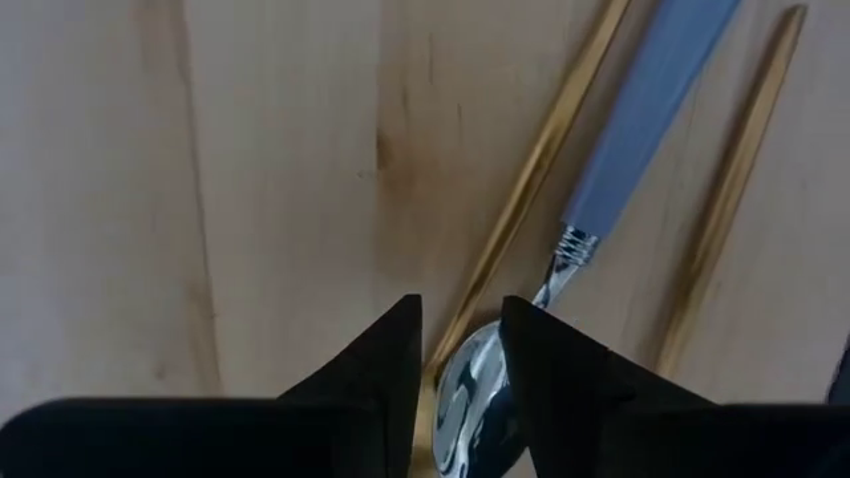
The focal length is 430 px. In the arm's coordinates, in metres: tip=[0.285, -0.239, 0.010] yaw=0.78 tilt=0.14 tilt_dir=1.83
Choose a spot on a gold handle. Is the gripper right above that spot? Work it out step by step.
Gold handle: pixel (525, 174)
Going straight down, the gripper lands at: (460, 299)
Gap right in the image ≈ 0.015 m
Gap up in the image ≈ 0.035 m
Image right, in the arm's axes = (cos(yaw), sin(yaw)) = (cos(0.78), sin(0.78)) = (0.711, 0.703)
Image up, in the arm's axes = (-sin(yaw), cos(yaw)) = (-0.703, 0.711)
Move = gap right × image right + gap up × image up = 0.015 × (0.711, 0.703) + 0.035 × (-0.703, 0.711) = (-0.014, 0.035) m
New position = tip + move = (0.285, -0.239) + (-0.014, 0.035) = (0.271, -0.204) m
Distance to move = √((-0.014)² + 0.035²) = 0.038 m
Lined up (within 0.02 m)? 0.038 ≥ 0.02, so no
